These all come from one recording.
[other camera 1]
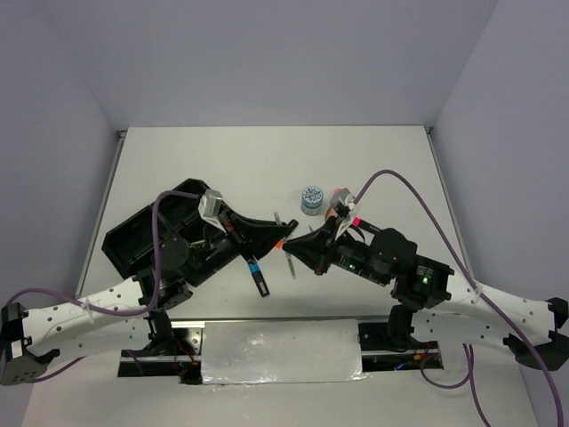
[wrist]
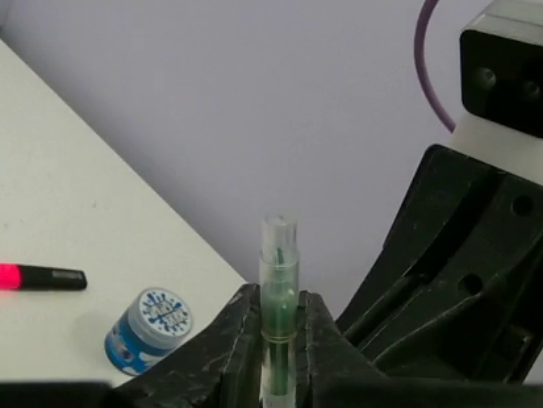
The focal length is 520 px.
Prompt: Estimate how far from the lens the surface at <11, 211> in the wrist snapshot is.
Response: The surface at <11, 211> in the wrist snapshot appears at a camera distance of 0.585 m.

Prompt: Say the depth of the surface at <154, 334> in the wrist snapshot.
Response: The surface at <154, 334> in the wrist snapshot has a depth from the camera of 0.491 m.

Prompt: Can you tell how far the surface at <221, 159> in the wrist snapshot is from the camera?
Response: From the lens, the surface at <221, 159> in the wrist snapshot is about 0.785 m away.

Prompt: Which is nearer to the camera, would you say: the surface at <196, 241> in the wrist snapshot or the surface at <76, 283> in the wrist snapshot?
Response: Between the surface at <76, 283> in the wrist snapshot and the surface at <196, 241> in the wrist snapshot, the nearer to the camera turns out to be the surface at <76, 283> in the wrist snapshot.

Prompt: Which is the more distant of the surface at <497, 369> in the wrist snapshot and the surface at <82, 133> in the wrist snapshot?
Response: Of the surface at <497, 369> in the wrist snapshot and the surface at <82, 133> in the wrist snapshot, the one farther from the camera is the surface at <82, 133> in the wrist snapshot.

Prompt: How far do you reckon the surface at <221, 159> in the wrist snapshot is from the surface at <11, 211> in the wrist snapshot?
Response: Taking depth into account, the surface at <221, 159> in the wrist snapshot and the surface at <11, 211> in the wrist snapshot are 0.301 m apart.

